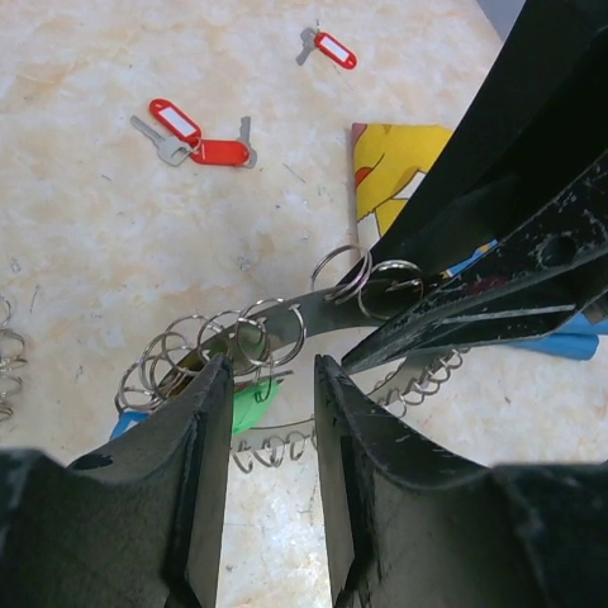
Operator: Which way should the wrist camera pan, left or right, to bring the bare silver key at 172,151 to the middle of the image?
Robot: Left
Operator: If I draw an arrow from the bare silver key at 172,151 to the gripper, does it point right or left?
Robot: Right
